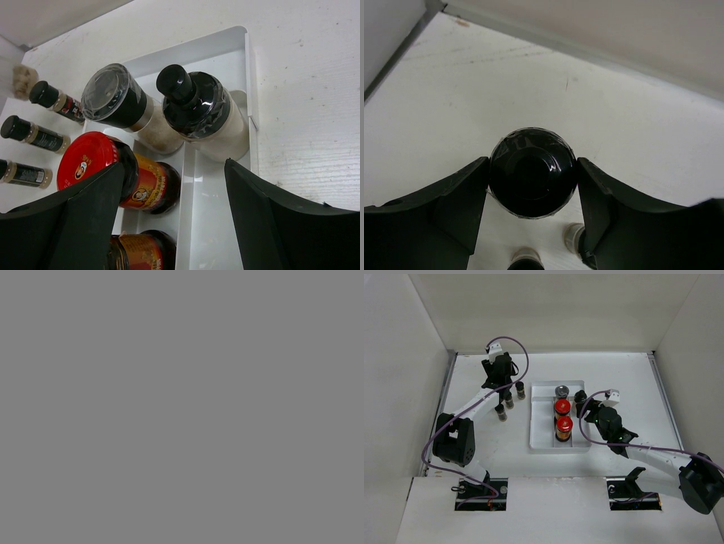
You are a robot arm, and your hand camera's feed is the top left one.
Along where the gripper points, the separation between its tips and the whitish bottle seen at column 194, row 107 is 5.1cm.
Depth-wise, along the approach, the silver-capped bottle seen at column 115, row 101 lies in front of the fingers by 7.4cm.
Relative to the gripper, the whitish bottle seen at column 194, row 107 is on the right.
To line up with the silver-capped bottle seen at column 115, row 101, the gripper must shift left.
